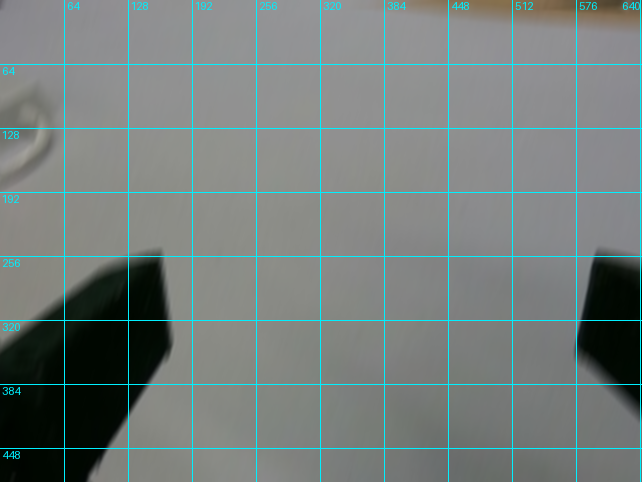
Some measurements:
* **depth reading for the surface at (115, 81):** 34.8 cm
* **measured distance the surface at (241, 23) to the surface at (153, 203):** 24.5 cm
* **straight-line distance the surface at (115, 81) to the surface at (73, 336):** 34.0 cm
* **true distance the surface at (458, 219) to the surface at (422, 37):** 20.3 cm
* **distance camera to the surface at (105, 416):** 7.2 cm
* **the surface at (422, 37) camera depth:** 33.6 cm
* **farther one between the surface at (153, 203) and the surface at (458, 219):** the surface at (153, 203)
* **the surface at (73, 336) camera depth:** 6.5 cm
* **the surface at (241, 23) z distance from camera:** 40.1 cm
